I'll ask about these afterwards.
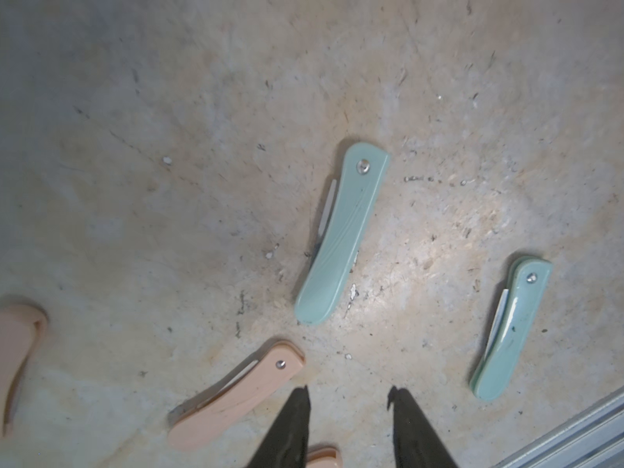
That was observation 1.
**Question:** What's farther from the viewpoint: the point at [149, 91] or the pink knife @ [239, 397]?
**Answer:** The pink knife @ [239, 397].

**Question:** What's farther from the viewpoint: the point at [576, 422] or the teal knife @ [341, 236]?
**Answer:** The point at [576, 422].

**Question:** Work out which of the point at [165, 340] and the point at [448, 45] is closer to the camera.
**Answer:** The point at [448, 45].

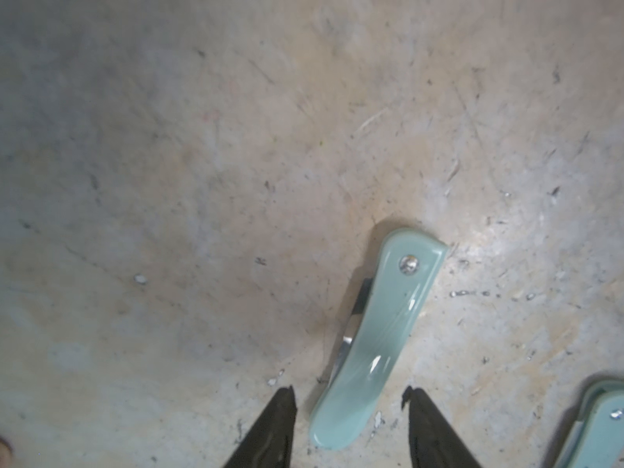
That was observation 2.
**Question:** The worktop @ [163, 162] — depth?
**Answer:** 9.3cm.

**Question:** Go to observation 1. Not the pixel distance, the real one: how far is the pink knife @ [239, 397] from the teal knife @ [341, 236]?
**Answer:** 11.2cm.

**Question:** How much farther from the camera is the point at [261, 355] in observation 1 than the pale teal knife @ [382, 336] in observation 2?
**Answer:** 6.6cm.

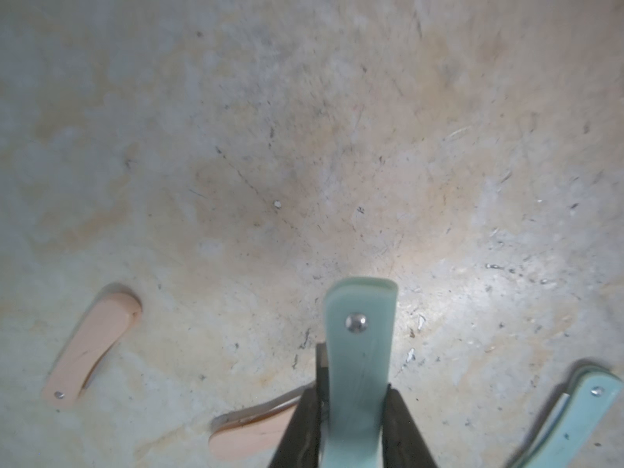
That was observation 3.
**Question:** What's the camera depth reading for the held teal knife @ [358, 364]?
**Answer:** 7.6cm.

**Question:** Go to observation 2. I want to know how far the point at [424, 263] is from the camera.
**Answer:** 9.0cm.

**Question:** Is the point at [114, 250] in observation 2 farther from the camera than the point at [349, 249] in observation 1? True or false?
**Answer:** False.

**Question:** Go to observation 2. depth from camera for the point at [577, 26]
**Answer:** 7.2cm.

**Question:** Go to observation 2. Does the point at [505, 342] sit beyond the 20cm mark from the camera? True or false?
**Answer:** False.

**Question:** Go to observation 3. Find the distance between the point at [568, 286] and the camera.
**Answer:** 12.6cm.

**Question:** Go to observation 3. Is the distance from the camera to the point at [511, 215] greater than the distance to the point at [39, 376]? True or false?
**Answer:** False.

